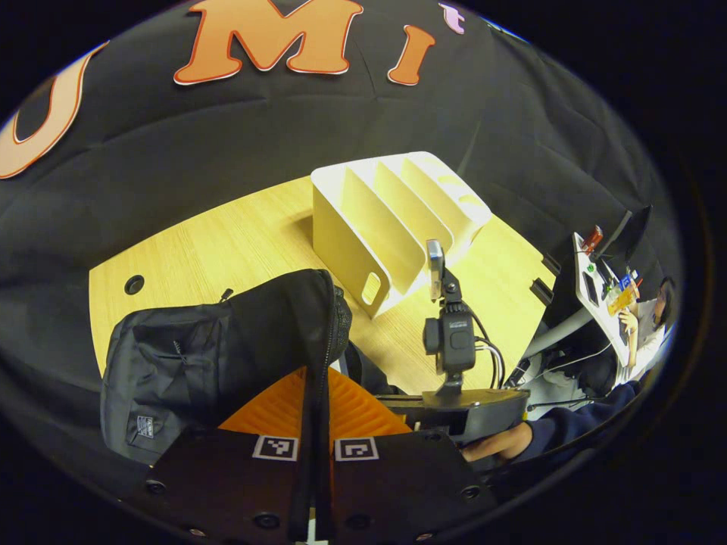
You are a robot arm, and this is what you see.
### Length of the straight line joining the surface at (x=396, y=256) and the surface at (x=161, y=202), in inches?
20.6 in

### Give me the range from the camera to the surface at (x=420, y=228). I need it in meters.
0.460 m

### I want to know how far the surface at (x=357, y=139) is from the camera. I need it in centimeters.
62.5 cm

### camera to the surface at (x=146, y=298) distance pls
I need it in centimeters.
33.5 cm

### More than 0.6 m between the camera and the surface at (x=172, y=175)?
no

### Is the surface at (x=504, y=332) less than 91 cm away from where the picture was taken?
yes

